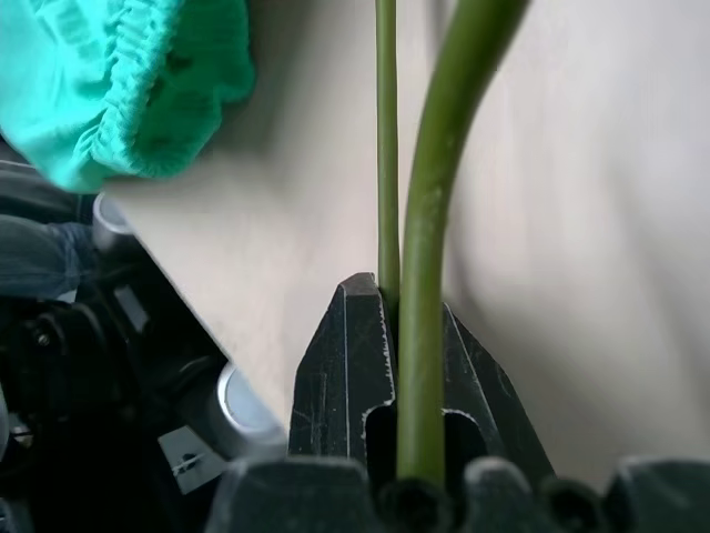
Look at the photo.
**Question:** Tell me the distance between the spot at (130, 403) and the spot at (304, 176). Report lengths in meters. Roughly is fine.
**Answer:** About 0.28 meters, straight-line.

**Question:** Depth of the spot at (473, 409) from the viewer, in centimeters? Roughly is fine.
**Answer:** 6 centimeters or so.

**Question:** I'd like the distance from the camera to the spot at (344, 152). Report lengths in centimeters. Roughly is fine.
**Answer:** The spot at (344, 152) sits about 11 centimeters away.

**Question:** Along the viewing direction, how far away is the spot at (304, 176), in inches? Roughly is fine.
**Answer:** It's 5 inches away.

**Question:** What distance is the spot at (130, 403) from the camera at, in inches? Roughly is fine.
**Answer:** Looks like 13 inches.

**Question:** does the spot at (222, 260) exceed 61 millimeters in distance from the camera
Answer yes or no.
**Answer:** yes

